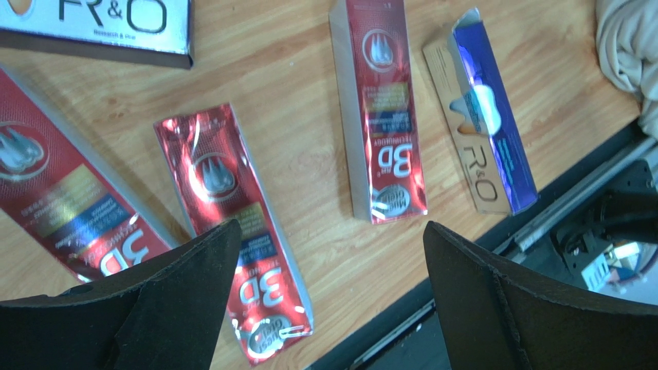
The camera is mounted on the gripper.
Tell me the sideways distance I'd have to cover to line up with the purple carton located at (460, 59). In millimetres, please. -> 115 to the right
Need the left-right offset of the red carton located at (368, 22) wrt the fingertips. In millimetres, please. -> 28 to the right
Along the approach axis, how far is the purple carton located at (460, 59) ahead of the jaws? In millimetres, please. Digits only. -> 204
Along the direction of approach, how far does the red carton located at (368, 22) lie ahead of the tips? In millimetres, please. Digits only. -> 204
